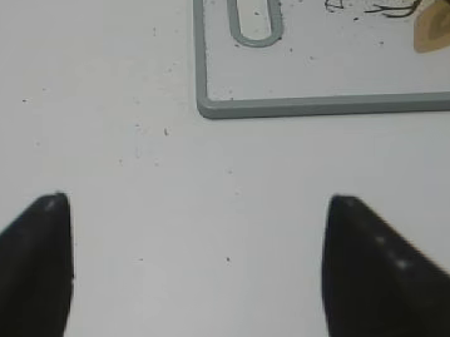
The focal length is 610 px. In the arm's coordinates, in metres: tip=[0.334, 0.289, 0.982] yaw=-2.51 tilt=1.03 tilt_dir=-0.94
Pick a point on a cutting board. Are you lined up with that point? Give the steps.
Cutting board: at (214, 23)
Going straight down, the gripper lands: below the picture
Offset right in the picture ≈ 0.017 m
Offset up in the picture ≈ 0.275 m
Picture right, in the arm's axes = (cos(yaw), sin(yaw)) = (cos(-2.51), sin(-2.51)) = (-0.807, -0.590)
Picture up, in the arm's axes = (-sin(yaw), cos(yaw)) = (0.590, -0.807)
Move = offset right * picture right + offset up * picture up = 0.017 * (-0.807, -0.590) + 0.275 * (0.590, -0.807) = (0.149, -0.232) m
Goal = tip + move = (0.334, 0.289) + (0.149, -0.232) = (0.483, 0.057) m
Length of the move = sqrt(0.149^2 + (-0.232)^2) = 0.276 m
Lined up (within 0.02 m)? 0.276 >= 0.02, so no
